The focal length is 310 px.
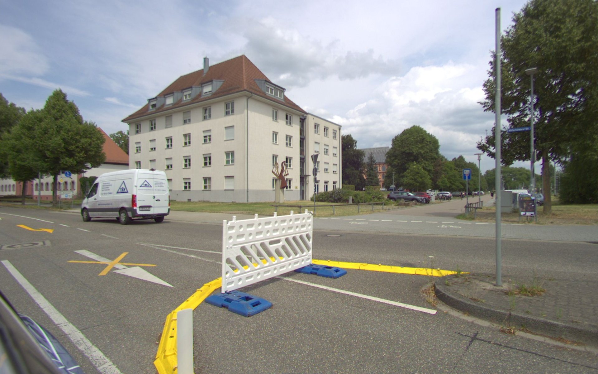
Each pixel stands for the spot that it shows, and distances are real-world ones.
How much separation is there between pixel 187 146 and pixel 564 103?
1393 inches

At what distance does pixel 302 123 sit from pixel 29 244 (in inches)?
1490

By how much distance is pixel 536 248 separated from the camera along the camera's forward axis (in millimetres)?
7773

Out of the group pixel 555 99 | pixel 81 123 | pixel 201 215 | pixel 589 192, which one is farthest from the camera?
pixel 589 192

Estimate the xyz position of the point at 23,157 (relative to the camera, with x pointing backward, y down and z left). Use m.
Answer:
(-34.04, -2.99, 29.70)

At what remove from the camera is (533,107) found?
1453 cm

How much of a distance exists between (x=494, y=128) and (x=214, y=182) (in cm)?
2750

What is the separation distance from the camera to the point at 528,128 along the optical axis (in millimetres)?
14804

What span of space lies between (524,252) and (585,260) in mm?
1115

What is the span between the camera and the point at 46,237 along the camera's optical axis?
1062 cm

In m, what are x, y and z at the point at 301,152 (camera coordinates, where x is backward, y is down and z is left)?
(-44.07, -4.60, -1.01)

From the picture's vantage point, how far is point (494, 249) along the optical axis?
7.76 m

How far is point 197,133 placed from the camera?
37.4m

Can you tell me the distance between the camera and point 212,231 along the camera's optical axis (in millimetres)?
12119

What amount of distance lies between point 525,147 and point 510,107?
2.42m

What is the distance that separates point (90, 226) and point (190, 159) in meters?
24.6

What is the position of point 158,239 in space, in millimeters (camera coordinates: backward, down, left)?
(-9782, 1652, 4272)

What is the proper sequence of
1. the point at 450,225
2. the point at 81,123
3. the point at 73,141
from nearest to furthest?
the point at 450,225 < the point at 73,141 < the point at 81,123

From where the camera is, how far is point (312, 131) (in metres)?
44.8

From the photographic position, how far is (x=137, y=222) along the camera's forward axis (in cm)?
1427

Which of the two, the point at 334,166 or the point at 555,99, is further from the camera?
the point at 334,166

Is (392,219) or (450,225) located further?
(392,219)

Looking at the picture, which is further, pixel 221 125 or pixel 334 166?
pixel 334 166
